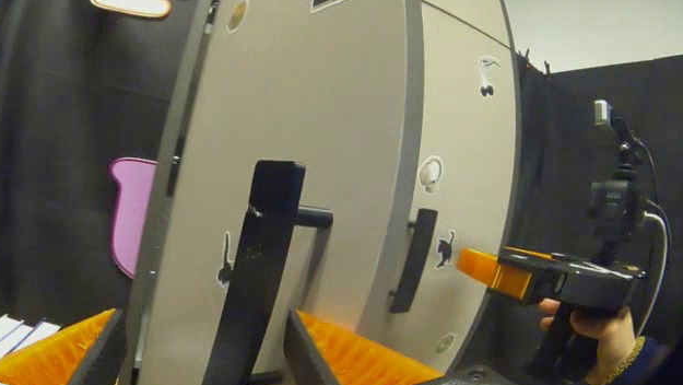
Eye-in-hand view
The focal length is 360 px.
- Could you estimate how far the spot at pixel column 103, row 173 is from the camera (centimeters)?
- 51.7 cm
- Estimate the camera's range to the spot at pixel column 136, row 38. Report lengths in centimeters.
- 50.4 cm
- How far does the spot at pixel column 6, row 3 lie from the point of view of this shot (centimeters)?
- 30.4 cm
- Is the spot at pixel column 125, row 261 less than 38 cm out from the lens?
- no
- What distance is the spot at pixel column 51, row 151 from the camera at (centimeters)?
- 45.7 cm
